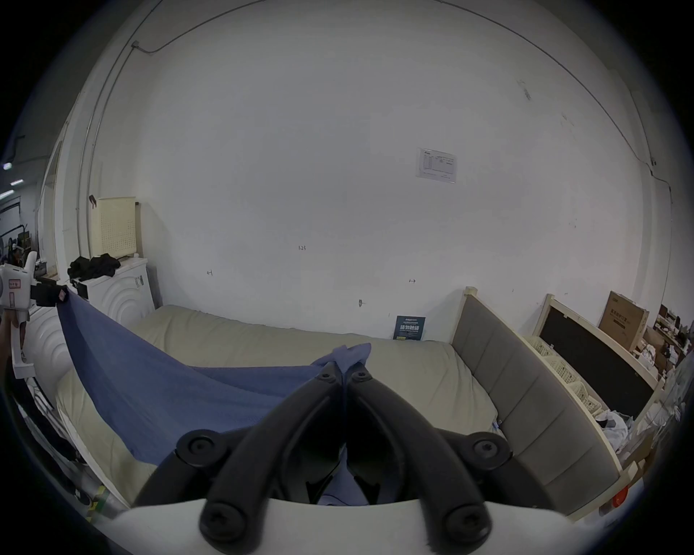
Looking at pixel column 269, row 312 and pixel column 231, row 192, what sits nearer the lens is pixel column 231, row 192.
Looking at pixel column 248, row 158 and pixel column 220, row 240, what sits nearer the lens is pixel column 248, row 158.
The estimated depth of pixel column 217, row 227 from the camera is 105 cm.
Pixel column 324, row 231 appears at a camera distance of 103 cm.
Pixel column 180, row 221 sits 105 cm from the camera.
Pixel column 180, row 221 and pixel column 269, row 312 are 89 cm apart.
